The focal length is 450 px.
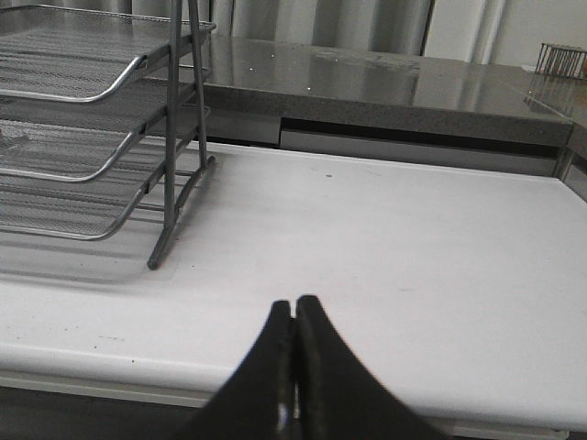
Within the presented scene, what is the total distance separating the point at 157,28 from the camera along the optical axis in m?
0.67

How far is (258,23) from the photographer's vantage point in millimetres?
1286

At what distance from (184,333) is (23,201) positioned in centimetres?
26.5

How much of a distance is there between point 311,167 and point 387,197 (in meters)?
0.13

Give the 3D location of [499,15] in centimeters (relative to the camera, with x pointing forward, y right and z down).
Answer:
(119.3, 54.6, -50.9)

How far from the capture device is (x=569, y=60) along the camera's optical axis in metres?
1.11

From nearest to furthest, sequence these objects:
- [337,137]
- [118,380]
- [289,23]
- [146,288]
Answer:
[118,380]
[146,288]
[337,137]
[289,23]

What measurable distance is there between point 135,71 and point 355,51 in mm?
927

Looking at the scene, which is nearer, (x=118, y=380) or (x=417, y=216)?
(x=118, y=380)

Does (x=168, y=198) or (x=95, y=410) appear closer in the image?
(x=95, y=410)

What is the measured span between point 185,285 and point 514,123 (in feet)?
1.83

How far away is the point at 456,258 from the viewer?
1.637 feet

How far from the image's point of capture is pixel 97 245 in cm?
45.5

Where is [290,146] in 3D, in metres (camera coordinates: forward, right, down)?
(0.740, -0.001, -0.104)

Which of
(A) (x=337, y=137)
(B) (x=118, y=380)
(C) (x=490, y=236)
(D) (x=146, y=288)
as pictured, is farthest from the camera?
(A) (x=337, y=137)

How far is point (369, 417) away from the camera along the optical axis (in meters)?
0.06

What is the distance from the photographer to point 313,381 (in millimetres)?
76

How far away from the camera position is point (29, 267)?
41.5cm

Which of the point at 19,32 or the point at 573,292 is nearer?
the point at 573,292

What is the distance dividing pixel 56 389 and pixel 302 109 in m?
0.51

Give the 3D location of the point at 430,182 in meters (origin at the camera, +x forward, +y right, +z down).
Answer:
(0.681, 0.210, -0.040)

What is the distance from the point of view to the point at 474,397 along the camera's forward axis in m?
0.33

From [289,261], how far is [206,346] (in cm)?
13.8
